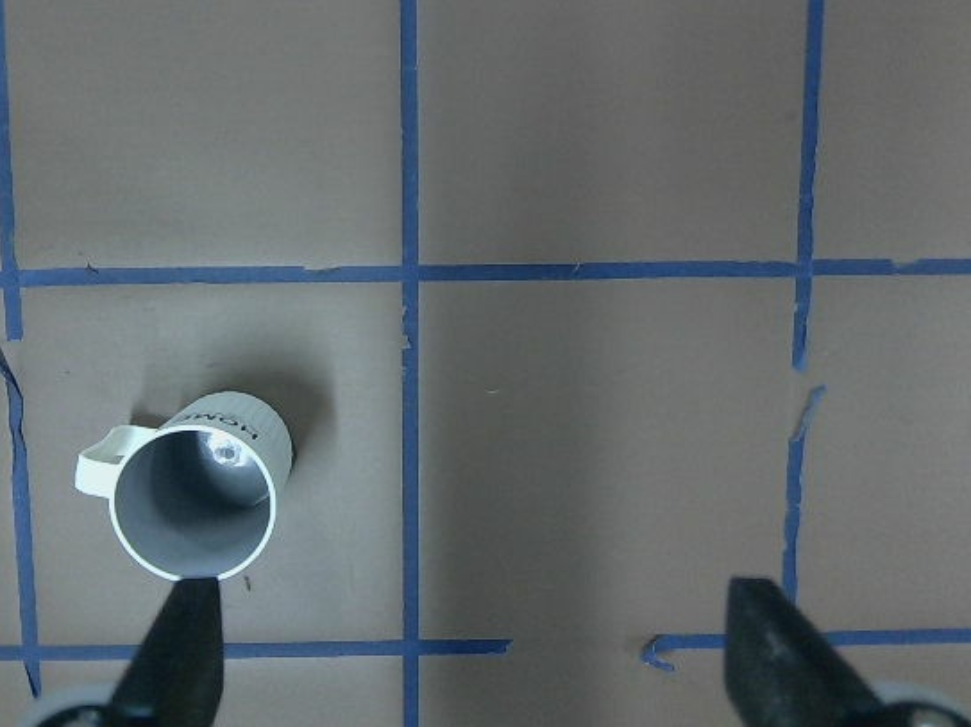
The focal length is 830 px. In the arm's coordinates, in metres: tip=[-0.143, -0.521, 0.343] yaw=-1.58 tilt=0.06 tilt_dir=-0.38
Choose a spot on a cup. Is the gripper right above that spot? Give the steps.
Cup: pixel (190, 486)
Where the gripper would land: (416, 364)
Offset right in the picture ≈ -0.139 m
Offset up in the picture ≈ -0.073 m
Picture right, in the arm's axes = (cos(yaw), sin(yaw)) = (cos(-1.58), sin(-1.58)) = (-0.009, -1.000)
Picture up, in the arm's axes = (-sin(yaw), cos(yaw)) = (1.000, -0.009)
Move = offset right · picture right + offset up · picture up = -0.139 · (-0.009, -1.000) + (-0.073) · (1.000, -0.009) = (-0.072, 0.140) m
New position = tip + move = (-0.143, -0.521) + (-0.072, 0.140) = (-0.215, -0.381) m
Distance to move = √((-0.072)² + 0.140²) = 0.157 m
Lined up (within 0.02 m)? 0.157 ≥ 0.02, so no
